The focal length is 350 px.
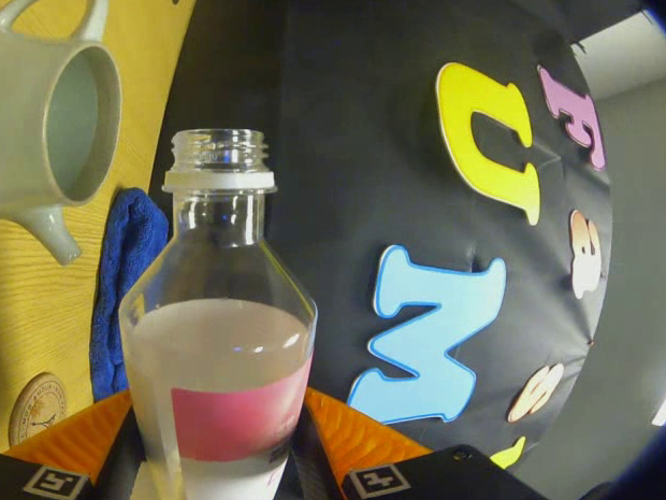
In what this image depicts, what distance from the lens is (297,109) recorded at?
45.9cm

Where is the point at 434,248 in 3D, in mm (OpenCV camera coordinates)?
(164, -1, 531)

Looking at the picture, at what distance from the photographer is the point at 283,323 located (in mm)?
87

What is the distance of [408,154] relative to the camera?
51.3 cm

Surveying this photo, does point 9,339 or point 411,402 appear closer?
point 9,339

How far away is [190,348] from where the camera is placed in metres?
0.073

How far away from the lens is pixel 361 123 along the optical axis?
0.488 meters

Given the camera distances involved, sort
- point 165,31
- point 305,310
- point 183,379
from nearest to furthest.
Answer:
1. point 183,379
2. point 305,310
3. point 165,31

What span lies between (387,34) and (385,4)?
108 mm

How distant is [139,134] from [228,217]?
347 mm

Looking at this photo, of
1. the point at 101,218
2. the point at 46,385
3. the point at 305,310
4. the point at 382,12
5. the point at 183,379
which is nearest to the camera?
the point at 183,379

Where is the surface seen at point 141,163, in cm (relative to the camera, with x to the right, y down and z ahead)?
(-22.9, -12.3, 36.1)

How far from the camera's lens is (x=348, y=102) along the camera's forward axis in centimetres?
48.4

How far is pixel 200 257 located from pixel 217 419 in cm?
5.0

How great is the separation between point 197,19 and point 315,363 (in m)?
0.656

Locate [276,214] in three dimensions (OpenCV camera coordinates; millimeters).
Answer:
(-74, -53, 448)

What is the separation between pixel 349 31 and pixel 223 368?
0.630m

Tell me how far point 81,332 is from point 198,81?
1.382 feet

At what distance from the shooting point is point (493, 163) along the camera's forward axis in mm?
584

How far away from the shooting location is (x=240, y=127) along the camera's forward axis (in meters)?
0.436

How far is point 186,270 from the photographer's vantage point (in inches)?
3.27

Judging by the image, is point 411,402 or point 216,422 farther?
point 411,402
